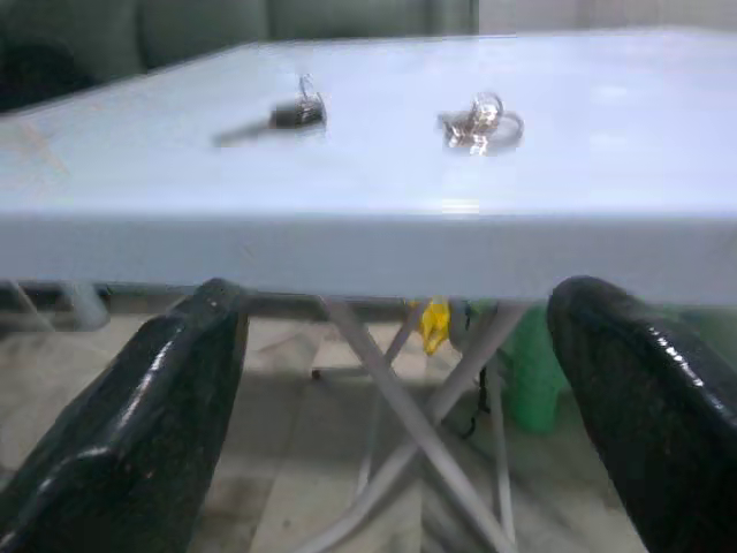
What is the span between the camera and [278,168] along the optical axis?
252mm

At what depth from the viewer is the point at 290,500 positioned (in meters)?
0.88

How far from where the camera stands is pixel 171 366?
0.217ft

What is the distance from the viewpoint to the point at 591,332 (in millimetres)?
83

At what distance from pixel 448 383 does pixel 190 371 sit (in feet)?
1.69

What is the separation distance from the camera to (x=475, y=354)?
1.693 feet

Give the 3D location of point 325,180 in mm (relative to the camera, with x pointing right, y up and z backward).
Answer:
(-21, 44, -232)

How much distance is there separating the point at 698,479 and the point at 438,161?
0.20 m

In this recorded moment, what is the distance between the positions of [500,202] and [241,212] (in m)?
0.11

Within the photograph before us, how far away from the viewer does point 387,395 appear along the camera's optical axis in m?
0.52

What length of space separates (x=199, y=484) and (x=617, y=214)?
0.556 feet

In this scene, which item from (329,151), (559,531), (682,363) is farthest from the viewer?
(559,531)

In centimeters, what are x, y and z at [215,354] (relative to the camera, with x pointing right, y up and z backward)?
(-2.5, -1.4, -7.8)

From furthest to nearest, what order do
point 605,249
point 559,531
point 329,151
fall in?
1. point 559,531
2. point 329,151
3. point 605,249

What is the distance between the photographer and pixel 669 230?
175 millimetres

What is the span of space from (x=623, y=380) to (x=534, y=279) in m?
0.12

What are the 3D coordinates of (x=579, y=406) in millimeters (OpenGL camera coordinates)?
(40, -26, -89)

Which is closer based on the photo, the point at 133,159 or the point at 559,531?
the point at 133,159

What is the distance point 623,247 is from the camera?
0.18 meters

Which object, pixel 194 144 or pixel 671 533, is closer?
pixel 671 533

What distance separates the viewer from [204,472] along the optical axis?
0.08m

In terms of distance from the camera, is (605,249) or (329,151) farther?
(329,151)
